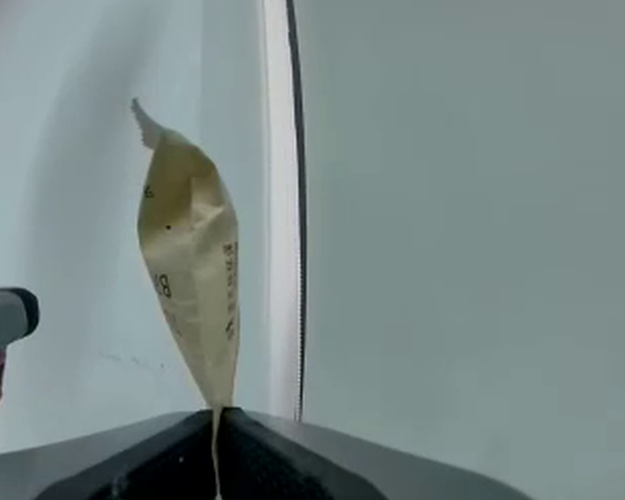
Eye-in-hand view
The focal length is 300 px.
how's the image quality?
it's a bit soft and grainy, so the small printing is hard to read.
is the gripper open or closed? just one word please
closed
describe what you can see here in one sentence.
a crinkled cream-colored packet with dark printing is held at the tips of a dark gripper, in front of a pale bluish-grey surface with a white and black strip running down it.
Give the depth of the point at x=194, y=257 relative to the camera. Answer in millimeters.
86 millimetres
